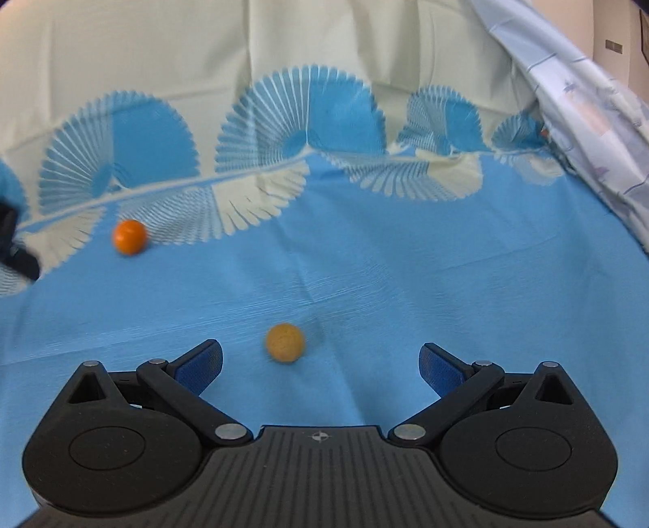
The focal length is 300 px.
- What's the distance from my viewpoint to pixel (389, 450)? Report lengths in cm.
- Roughly 5.2 cm.
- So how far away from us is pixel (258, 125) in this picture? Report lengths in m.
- That's 0.394 m.
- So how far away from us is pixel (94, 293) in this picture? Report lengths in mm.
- 231 mm, roughly.
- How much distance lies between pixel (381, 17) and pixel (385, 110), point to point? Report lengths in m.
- Best guess: 0.179 m.
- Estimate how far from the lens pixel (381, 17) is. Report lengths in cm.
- Estimated at 36.4 cm.
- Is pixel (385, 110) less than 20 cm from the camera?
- no
